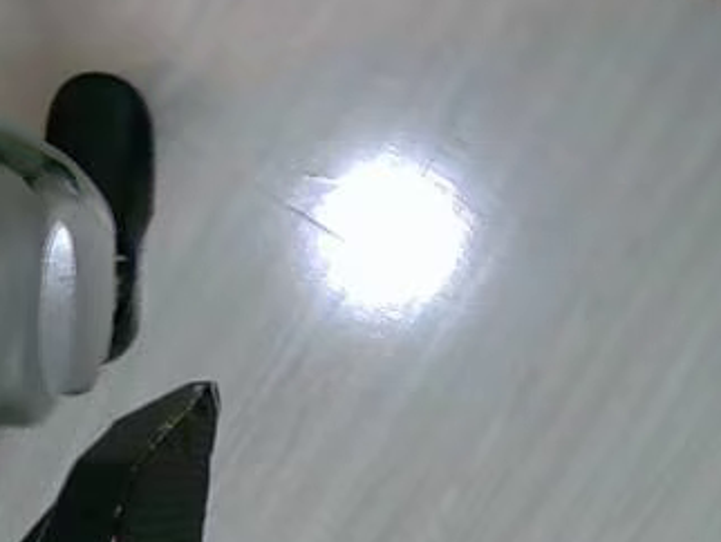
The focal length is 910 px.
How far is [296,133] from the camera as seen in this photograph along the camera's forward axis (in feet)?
2.028

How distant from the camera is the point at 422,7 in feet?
1.958

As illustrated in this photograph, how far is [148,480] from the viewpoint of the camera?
0.088m

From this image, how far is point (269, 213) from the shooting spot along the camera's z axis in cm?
62.9

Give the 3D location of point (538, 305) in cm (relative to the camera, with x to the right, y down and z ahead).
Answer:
(12.8, 2.5, 64.4)

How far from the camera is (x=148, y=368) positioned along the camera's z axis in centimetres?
64.1

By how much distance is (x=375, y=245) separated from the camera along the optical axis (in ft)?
2.071

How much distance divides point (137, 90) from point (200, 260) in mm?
122

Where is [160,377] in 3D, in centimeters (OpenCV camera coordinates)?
(-13.8, 7.4, 63.3)

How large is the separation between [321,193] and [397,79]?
0.093m

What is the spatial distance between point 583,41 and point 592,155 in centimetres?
7.8

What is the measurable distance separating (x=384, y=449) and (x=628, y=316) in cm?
20.0

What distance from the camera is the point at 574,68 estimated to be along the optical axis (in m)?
0.614

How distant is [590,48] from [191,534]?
57.2 cm

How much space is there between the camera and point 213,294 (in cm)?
63.3

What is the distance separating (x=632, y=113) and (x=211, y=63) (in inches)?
11.39

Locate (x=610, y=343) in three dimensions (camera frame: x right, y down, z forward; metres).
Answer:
(0.182, 0.053, 0.653)

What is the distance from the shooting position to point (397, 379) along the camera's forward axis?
64.7 centimetres
